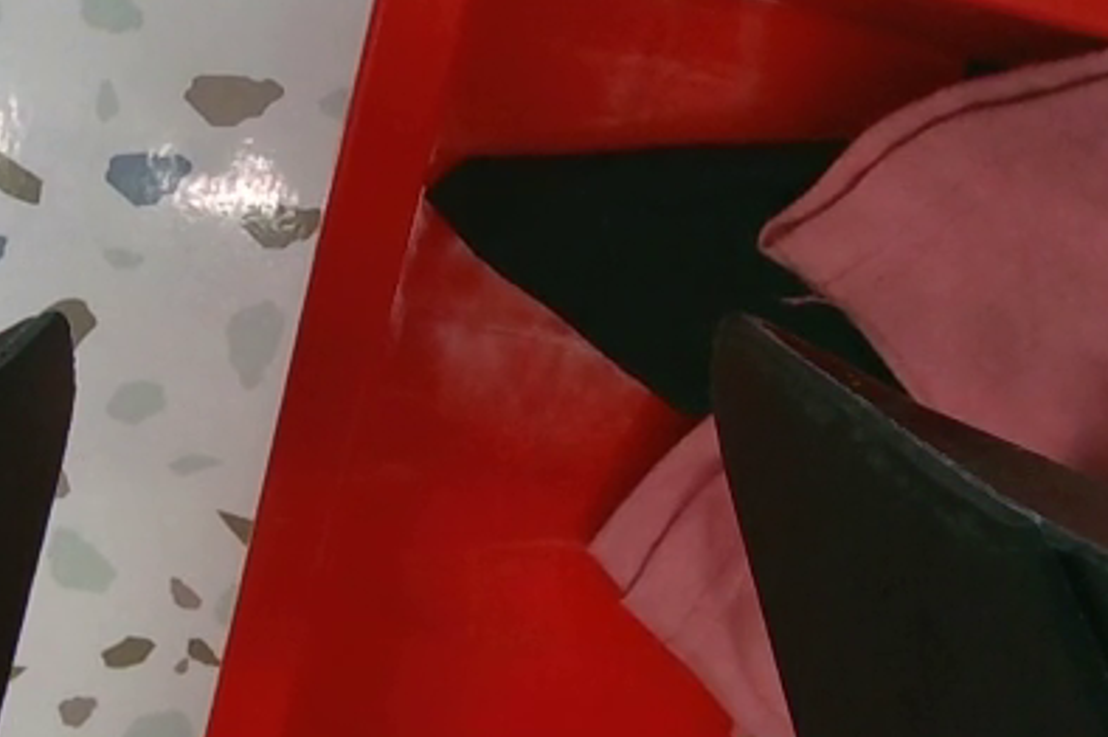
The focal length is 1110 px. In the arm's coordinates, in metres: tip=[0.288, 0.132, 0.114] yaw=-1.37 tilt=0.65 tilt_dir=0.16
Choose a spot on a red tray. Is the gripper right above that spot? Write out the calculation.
Red tray: pixel (448, 699)
Going straight down, the gripper lands at: (385, 290)
Offset right in the picture ≈ 0.018 m
Offset up in the picture ≈ -0.135 m
Picture right, in the arm's axes = (cos(yaw), sin(yaw)) = (cos(-1.37), sin(-1.37)) = (0.199, -0.980)
Picture up, in the arm's axes = (-sin(yaw), cos(yaw)) = (0.980, 0.199)
Move = offset right · picture right + offset up · picture up = 0.018 · (0.199, -0.980) + (-0.135) · (0.980, 0.199) = (-0.129, -0.045) m
Target = tip + move = (0.288, 0.132) + (-0.129, -0.045) = (0.159, 0.087) m
Length of the move = √((-0.129)² + (-0.045)²) = 0.137 m
Lined up (within 0.02 m)? 0.137 ≥ 0.02, so no
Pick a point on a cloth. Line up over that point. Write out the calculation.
Cloth: pixel (1047, 243)
Going straight down, the gripper lands at: (385, 290)
Offset right in the picture ≈ 0.134 m
Offset up in the picture ≈ -0.004 m
Picture right, in the arm's axes = (cos(yaw), sin(yaw)) = (cos(-1.37), sin(-1.37)) = (0.199, -0.980)
Picture up, in the arm's axes = (-sin(yaw), cos(yaw)) = (0.980, 0.199)
Move = offset right · picture right + offset up · picture up = 0.134 · (0.199, -0.980) + (-0.004) · (0.980, 0.199) = (0.023, -0.132) m
Target = tip + move = (0.288, 0.132) + (0.023, -0.132) = (0.311, 0.000) m
Length of the move = √(0.023² + (-0.132)²) = 0.134 m
Lined up to begin with (within 0.02 m)? 0.134 ≥ 0.02, so no
